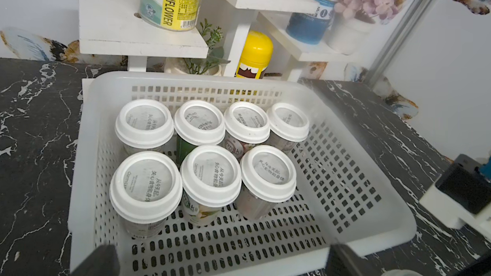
How far should the hand move laterally to line up with the basket at (x=191, y=264), in centimeters? A rough figure will do. Use a full sentence. Seen from the wrist camera, the basket at (x=191, y=264) is offset from the fingertips by 4 centimetres left.
Figure out the distance from the fingertips to the yogurt cup at (x=147, y=185). (Unit: centimeters) A rough figure will do. Use a full sentence. From the end effector fingertips to the yogurt cup at (x=147, y=185) it is 19 centimetres.
Which one, up or down in the camera frame, makes the tool point straight at the basket at (x=191, y=264)? Use a full sentence. As shown by the wrist cam, the gripper reaches the basket at (x=191, y=264) in aim by moving down.
Tell the distance of the fingers tips to the yellow bottle. (Unit: centimeters) A rough figure will do. Tell me briefly. Distance from the fingertips to the yellow bottle: 41 centimetres.
